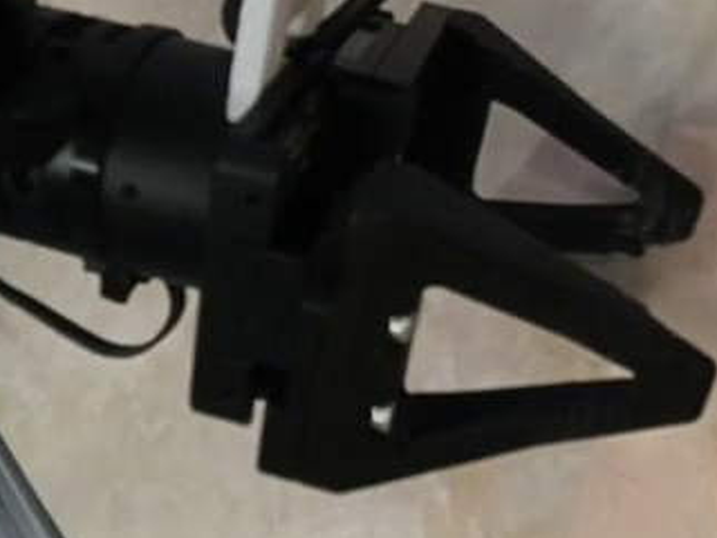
1. The surface at [406, 12] and the surface at [610, 460]: which one is nearer to the camera? Format: JSON
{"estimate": "surface at [610, 460]"}
2. How far back from the lens is the surface at [706, 512]? Measure in centimeters. Format: JSON
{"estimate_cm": 26.4}
3. camera to the surface at [612, 474] distance pls
Measure in centimeters. Format: JSON
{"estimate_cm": 28.6}
4. Find the depth of the surface at [68, 424]. Measure in centimeters. Format: JSON
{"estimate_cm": 47.0}
5. Find the depth of the surface at [426, 404]. Measure in centimeters. Format: JSON
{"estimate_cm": 22.6}
6. So how far away from us is the surface at [276, 184] in this picture? Measure in centimeters. Format: JSON
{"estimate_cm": 20.5}
7. how far apart the surface at [406, 12] and the surface at [426, 404]
Measure in centimeters. Format: JSON
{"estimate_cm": 20.5}
8. what is distance between the surface at [706, 512] and the surface at [612, 474]
Measure in centimeters. Format: JSON
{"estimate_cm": 2.9}
